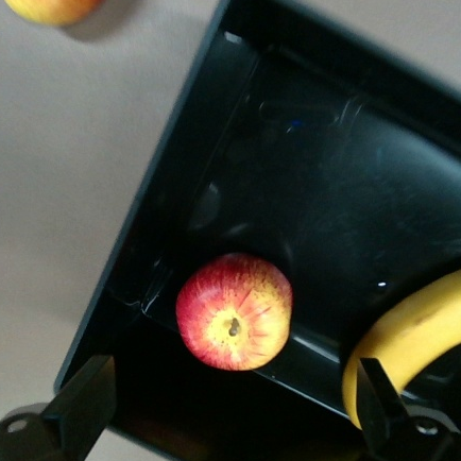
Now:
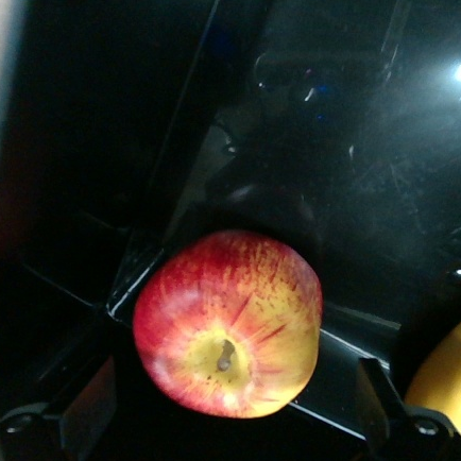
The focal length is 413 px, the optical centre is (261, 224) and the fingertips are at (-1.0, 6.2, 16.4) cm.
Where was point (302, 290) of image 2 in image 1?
[280, 289]
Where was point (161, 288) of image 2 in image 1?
[197, 284]
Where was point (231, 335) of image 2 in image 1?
[238, 313]
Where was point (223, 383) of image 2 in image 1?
[231, 345]
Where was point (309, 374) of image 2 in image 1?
[283, 340]
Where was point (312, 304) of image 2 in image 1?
[286, 298]
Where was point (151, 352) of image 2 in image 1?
[188, 324]
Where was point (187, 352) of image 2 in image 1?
[210, 324]
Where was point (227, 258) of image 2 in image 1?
[237, 268]
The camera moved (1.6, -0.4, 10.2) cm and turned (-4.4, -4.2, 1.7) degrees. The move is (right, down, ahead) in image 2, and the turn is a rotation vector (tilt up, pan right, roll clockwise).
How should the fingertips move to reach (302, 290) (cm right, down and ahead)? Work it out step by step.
Same point in image 1: (280, 289)
Lens distortion: small
Without the rotation = (280, 289) rotated by (4.4, 4.2, -1.7) degrees = (312, 256)
Disparity in y = 256 - 290 = -34 px
Pixels from centre = 256 - 224 = 32 px
Depth = (focal length * move down - pixels from centre * move ahead) / disparity = (413 * (-0.4) - 32 * 10.2) / (-34) = (-165.2 - 326.4) / (-34) = -491.6 / (-34) = 14.5 cm
Right of the camera = (x - centre x) * depth / focal length = (302 - 261) * 14.5 / 413 = 1.4 cm
Down from the camera = (y - centre y) * depth / focal length = (290 - 224) * 14.5 / 413 = 2.3 cm
From the fingertips = (right, down, depth) - fingertips = (1.4, 2.3, 14.5) - (-1.0, 6.2, 16.4) = (2.4, -3.9, -1.9) cm
If I closed now, would that point be between the fingertips? no
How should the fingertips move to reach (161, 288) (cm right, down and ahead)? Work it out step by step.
Same point in image 1: (197, 284)
Lens distortion: small
Without the rotation = (197, 284) rotated by (4.4, 4.2, -1.7) degrees = (229, 253)
Disparity in x = 229 - 161 = 68 px
Pixels from centre = 229 - 261 = -32 px
Depth = (focal length * move right - pixels from centre * move ahead) / disparity = (413 * 1.6 - (-32) * 10.2) / 68 = (660.8 - (-326.4)) / 68 = 987.2 / 68 = 14.5 cm
Right of the camera = (x - centre x) * depth / focal length = (161 - 261) * 14.5 / 413 = -3.5 cm
Down from the camera = (y - centre y) * depth / focal length = (288 - 224) * 14.5 / 413 = 2.2 cm
From the fingertips = (right, down, depth) - fingertips = (-3.5, 2.2, 14.5) - (-1.0, 6.2, 16.4) = (-2.5, -4.0, -1.9) cm
If I closed now, would that point be between the fingertips? no
